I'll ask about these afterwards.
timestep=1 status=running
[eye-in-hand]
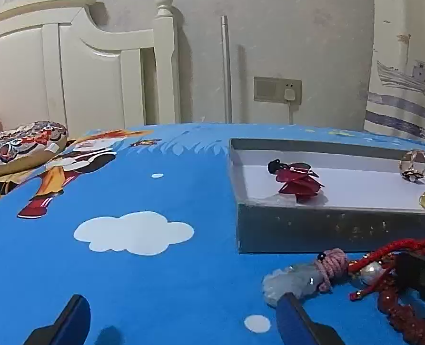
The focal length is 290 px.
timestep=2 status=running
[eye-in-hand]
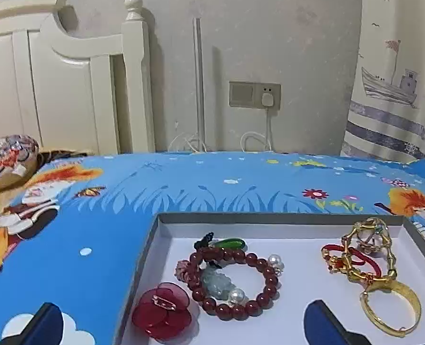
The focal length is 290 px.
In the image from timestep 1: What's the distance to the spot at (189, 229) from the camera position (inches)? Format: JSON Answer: {"result_in": 8.0}
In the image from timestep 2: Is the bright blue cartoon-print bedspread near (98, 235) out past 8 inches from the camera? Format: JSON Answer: {"result": true}
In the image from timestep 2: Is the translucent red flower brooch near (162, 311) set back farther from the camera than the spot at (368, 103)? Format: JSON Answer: {"result": false}
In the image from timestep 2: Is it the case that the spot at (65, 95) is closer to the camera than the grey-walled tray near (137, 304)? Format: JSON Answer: {"result": false}
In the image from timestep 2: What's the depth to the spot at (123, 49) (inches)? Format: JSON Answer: {"result_in": 33.8}
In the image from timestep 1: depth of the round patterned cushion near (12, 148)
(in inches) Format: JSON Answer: {"result_in": 25.3}
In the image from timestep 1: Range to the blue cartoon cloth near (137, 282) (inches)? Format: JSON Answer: {"result_in": 5.9}
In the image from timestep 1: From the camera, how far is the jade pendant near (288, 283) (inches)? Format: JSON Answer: {"result_in": 5.2}
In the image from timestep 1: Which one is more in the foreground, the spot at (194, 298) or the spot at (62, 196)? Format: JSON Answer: {"result": "spot at (194, 298)"}
